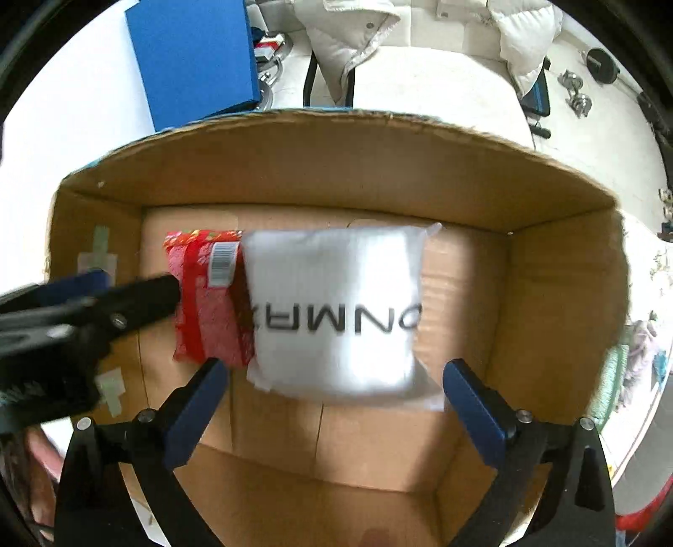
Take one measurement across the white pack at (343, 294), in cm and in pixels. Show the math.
Physical size ≈ 8.6 cm
Opposite edges: (341, 228), (347, 401)
Size in the image = sqrt((347 - 341)^2 + (401 - 228)^2) = 173 px
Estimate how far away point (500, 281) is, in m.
0.150
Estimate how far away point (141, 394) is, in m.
0.201
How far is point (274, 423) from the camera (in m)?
0.187
